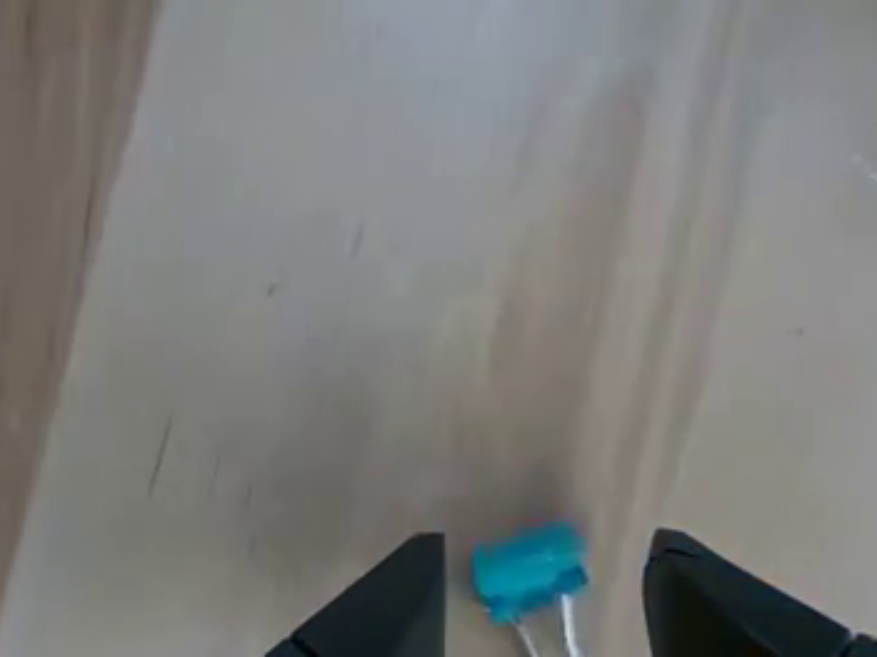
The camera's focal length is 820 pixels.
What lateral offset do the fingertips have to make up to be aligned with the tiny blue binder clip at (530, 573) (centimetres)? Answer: left: 0.4
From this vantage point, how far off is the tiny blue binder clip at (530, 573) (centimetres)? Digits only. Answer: 11.0
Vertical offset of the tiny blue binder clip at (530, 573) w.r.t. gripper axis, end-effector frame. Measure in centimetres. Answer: down: 0.1
